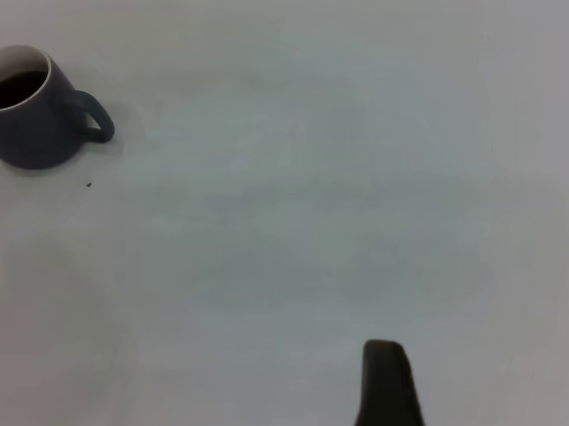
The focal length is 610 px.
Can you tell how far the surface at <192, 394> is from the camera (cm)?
47.9cm
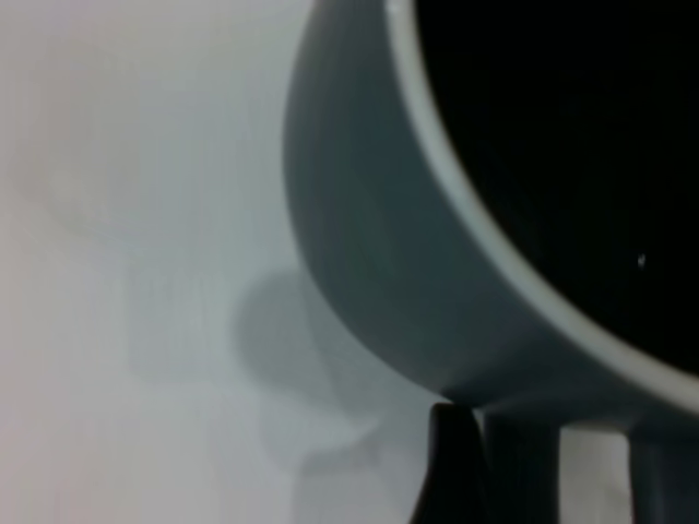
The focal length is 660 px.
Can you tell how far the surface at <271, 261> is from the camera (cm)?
16.4cm
